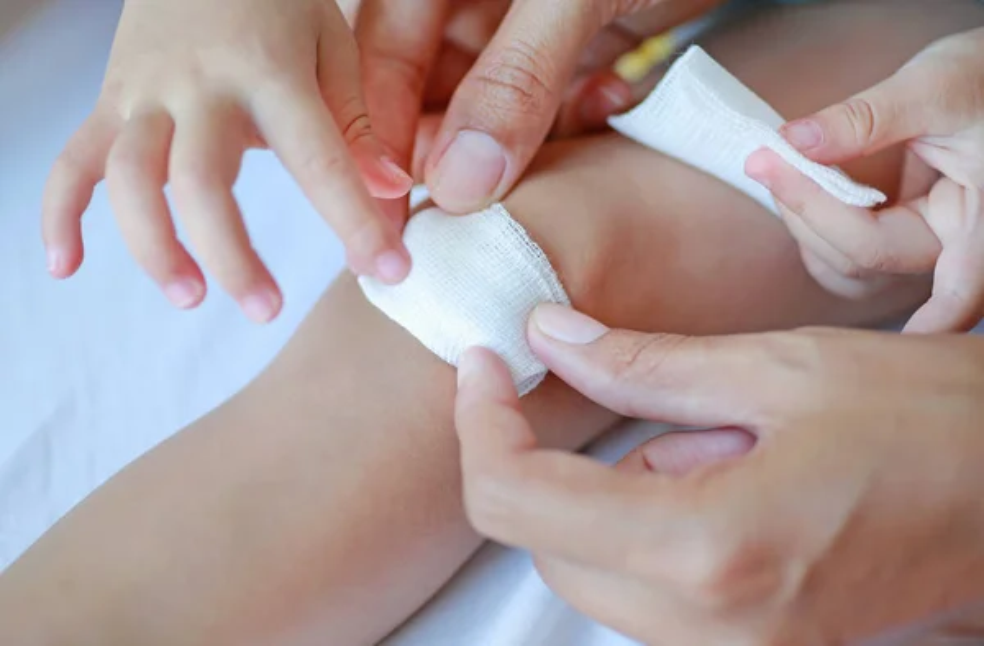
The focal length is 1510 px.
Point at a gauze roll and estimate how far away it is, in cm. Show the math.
Pixel: (724, 128)
Edge pixels: (651, 95), (881, 200)
Size in the image = sqrt((881 - 651)**2 + (200 - 95)**2) = 253 px
True size ~ 6.5 cm
Distance = focal length * true size / size in the image = 1510 * 6.5 / 253 = 38.8 cm
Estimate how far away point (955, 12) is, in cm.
45.1
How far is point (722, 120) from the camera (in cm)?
38.3
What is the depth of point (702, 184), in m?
0.41
